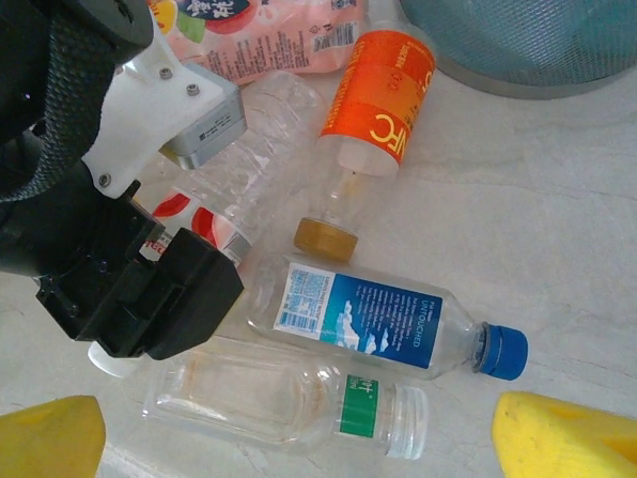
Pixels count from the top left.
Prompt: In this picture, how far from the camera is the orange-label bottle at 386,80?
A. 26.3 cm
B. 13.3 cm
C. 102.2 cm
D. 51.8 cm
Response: A. 26.3 cm

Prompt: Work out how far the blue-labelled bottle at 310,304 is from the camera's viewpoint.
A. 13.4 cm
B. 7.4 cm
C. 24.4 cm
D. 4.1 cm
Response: C. 24.4 cm

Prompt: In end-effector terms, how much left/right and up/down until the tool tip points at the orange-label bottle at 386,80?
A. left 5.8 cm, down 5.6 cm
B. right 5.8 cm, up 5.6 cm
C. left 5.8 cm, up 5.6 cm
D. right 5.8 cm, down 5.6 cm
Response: B. right 5.8 cm, up 5.6 cm

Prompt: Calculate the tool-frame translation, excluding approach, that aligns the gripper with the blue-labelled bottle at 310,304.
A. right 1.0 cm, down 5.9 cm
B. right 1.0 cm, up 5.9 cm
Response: A. right 1.0 cm, down 5.9 cm

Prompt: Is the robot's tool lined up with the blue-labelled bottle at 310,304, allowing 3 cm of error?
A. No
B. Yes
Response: A. No

